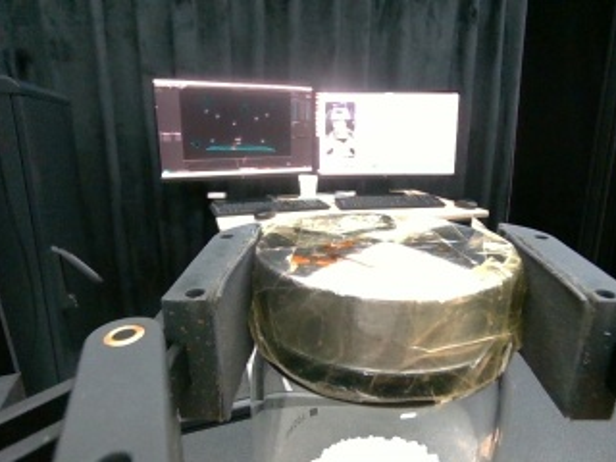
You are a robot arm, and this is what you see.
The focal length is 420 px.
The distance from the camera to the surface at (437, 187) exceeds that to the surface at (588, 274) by 7.1 feet.
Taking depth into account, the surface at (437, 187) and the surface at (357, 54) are 2.6 feet apart.
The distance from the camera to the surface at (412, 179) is 7.1 feet.
